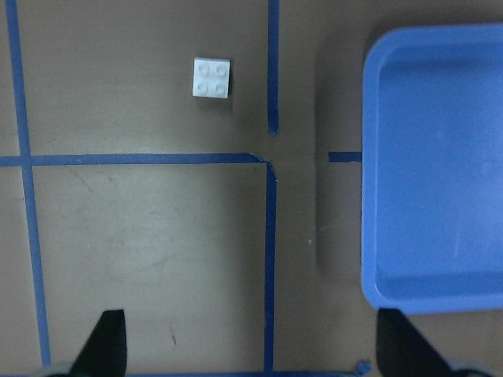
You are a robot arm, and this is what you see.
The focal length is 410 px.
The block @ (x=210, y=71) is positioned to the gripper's left.
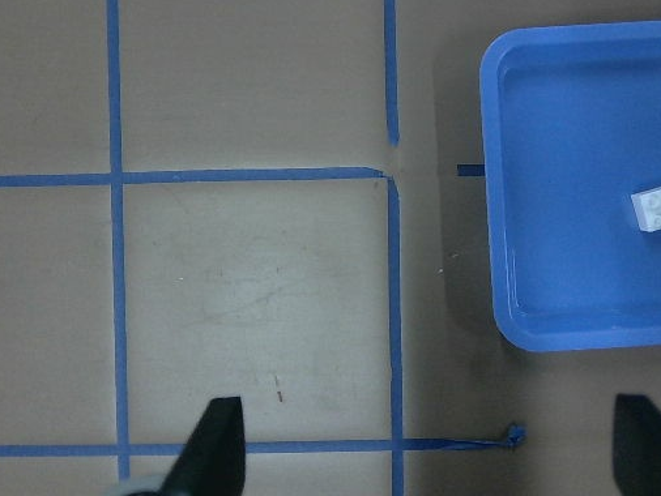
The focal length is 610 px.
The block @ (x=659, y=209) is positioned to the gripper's right.
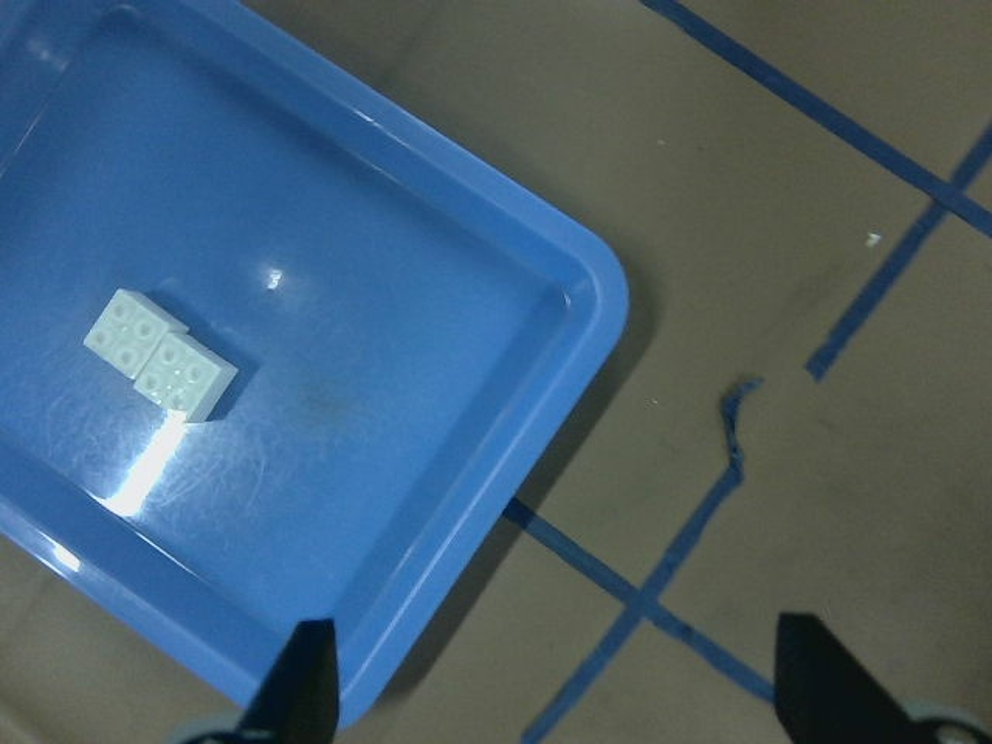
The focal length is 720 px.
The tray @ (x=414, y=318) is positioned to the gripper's left.
